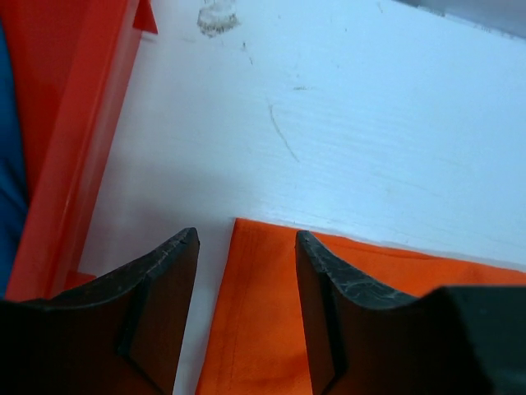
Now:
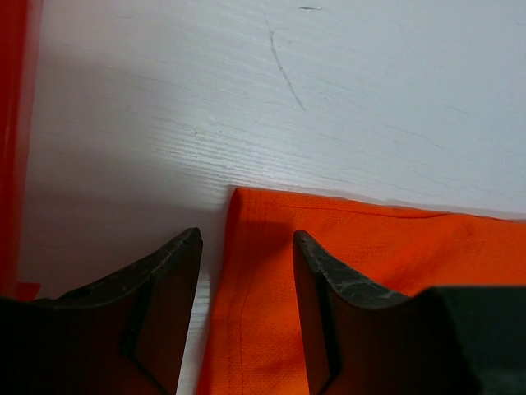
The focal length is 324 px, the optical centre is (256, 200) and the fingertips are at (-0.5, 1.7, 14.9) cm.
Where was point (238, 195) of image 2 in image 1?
[237, 224]
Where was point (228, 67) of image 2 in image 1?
[236, 130]
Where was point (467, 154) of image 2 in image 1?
[468, 203]
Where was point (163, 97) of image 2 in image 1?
[186, 151]
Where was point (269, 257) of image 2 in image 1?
[263, 279]
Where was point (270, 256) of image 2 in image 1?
[263, 279]
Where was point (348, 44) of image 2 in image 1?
[336, 111]
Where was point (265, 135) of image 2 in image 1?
[264, 180]
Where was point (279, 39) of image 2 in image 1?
[277, 110]
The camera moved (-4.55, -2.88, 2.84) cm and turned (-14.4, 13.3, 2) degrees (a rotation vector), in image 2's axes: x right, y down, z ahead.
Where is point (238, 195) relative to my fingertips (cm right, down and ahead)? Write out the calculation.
Same point in image 1: (237, 224)
Lens distortion: small
With the camera's turn undone = (237, 224) rotated by (14.4, -13.3, -2) degrees = (157, 143)
Parallax in x = 157 − 238 = -81 px
Pixels from centre = 157 − 256 = -99 px
Depth = (focal length × move right − pixels from centre × move ahead) / parallax = (324 × (-4.55) − (-99) × 2.84) / (-81) = (-1474.2 − (-281.16)) / (-81) = -1193.04 / (-81) = 14.7 cm
Right of the camera = (x − centre x) × depth / focal length = (238 − 256) × 14.7 / 324 = -0.8 cm
Down from the camera = (y − centre y) × depth / focal length = (195 − 200) × 14.7 / 324 = -0.2 cm
Offset = (right, down, depth) − fingertips = (-0.8, -0.2, 14.7) − (-0.5, 1.7, 14.9) = (-0.3, -1.9, -0.2) cm
Between the fingers? maybe
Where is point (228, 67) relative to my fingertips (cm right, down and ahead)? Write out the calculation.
Same point in image 1: (236, 130)
Lens distortion: small
With the camera's turn undone = (236, 130) rotated by (14.4, -13.3, -2) degrees = (147, 34)
Parallax in x = 147 − 228 = -81 px
Pixels from centre = 147 − 256 = -109 px
Depth = (focal length × move right − pixels from centre × move ahead) / parallax = (324 × (-4.55) − (-109) × 2.84) / (-81) = (-1474.2 − (-309.56)) / (-81) = -1164.64 / (-81) = 14.4 cm
Right of the camera = (x − centre x) × depth / focal length = (228 − 256) × 14.4 / 324 = -1.2 cm
Down from the camera = (y − centre y) × depth / focal length = (67 − 200) × 14.4 / 324 = -5.9 cm
Offset = (right, down, depth) − fingertips = (-1.2, -5.9, 14.4) − (-0.5, 1.7, 14.9) = (-0.7, -7.6, -0.5) cm
Between the fingers? no
